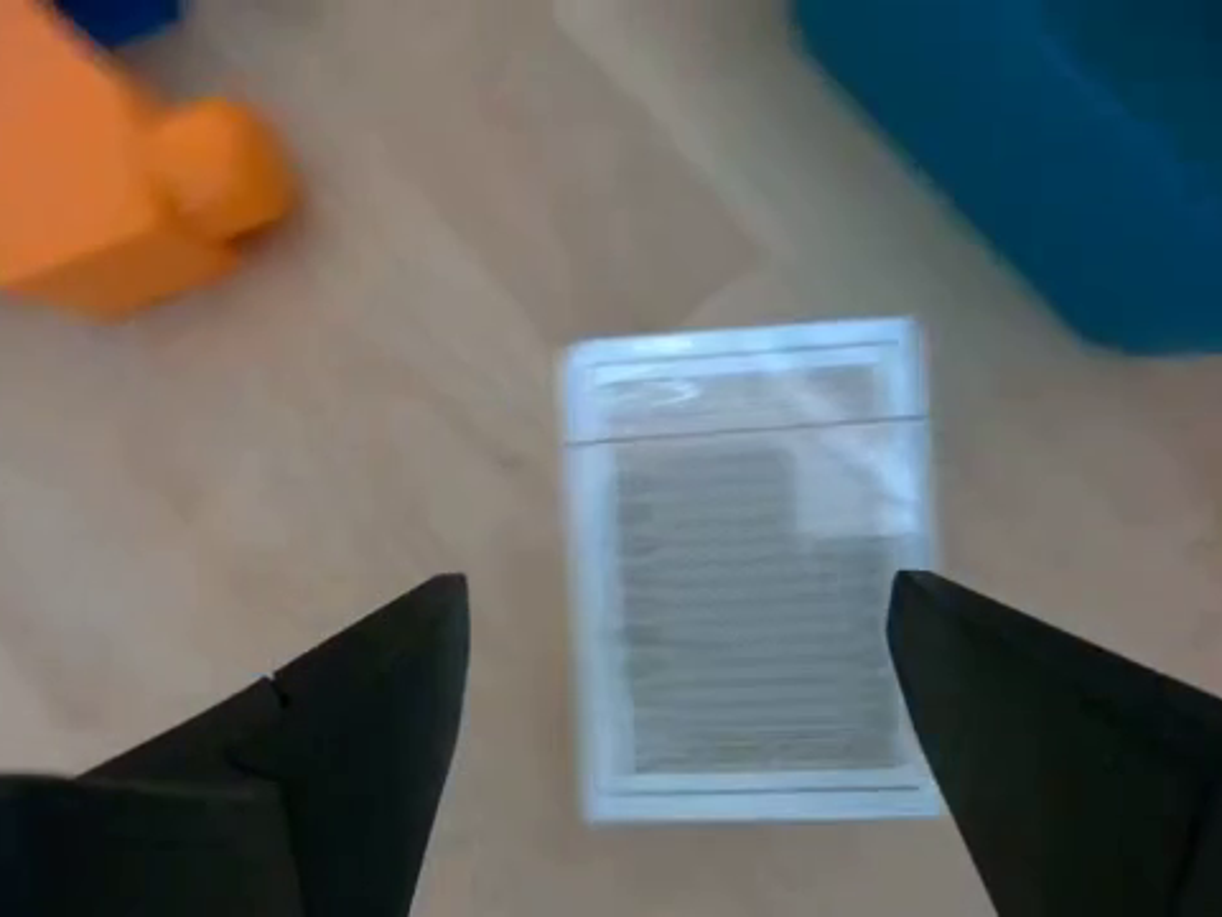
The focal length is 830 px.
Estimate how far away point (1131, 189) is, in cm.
10.9
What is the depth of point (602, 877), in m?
0.170
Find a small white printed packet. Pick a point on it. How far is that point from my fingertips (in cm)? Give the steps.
Where the fingertips would meet: at (676, 603), depth ≈ 10.9 cm
Small white printed packet: at (747, 574), depth ≈ 16.9 cm
Forward = object depth − fingertip depth = 16.9 − 10.9 = 6.0 cm
Right of the fingertips ≈ 2.0 cm
Down from the fingertips ≈ 0.4 cm
Straight-line distance = √(forward² + right² + down²) = √(6.0² + 2.0² + 0.4²) = 6.3 cm
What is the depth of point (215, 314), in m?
0.188
